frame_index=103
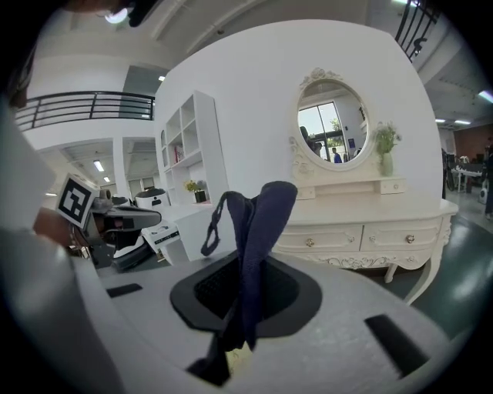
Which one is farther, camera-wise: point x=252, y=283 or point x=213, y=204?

point x=213, y=204

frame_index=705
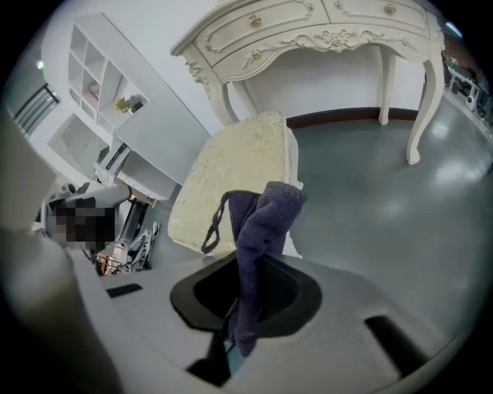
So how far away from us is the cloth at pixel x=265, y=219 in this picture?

approximately 9.4 centimeters

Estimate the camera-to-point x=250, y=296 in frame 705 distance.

approximately 8.3 centimeters

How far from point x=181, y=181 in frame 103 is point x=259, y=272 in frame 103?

approximately 163.6 centimeters

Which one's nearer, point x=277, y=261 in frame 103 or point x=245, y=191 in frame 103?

point x=277, y=261 in frame 103

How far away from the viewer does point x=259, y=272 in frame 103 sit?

approximately 8.1 centimeters

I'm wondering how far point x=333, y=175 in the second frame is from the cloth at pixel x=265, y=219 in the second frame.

approximately 62.9 centimeters

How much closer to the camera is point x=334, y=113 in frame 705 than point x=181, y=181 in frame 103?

80.2 centimeters

